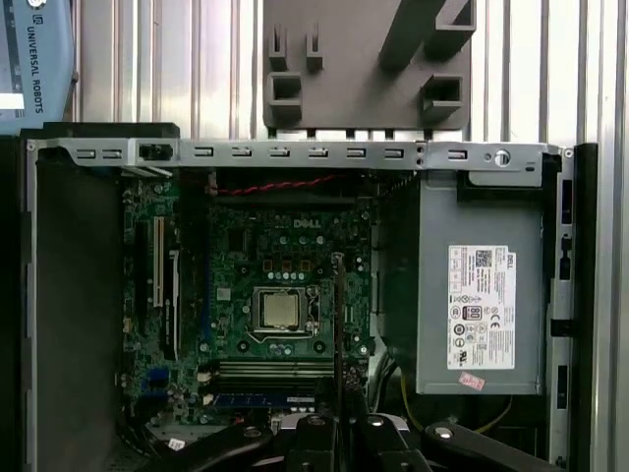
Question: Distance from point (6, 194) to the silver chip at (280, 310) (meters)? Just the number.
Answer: 0.233

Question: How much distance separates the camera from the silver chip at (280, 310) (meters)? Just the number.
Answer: 0.378

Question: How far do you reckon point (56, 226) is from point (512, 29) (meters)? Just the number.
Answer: 0.450

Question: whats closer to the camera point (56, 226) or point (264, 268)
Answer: point (56, 226)

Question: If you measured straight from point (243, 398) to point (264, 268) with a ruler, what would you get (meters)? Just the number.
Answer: 0.124

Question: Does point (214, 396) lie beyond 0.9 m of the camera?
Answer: Nope.

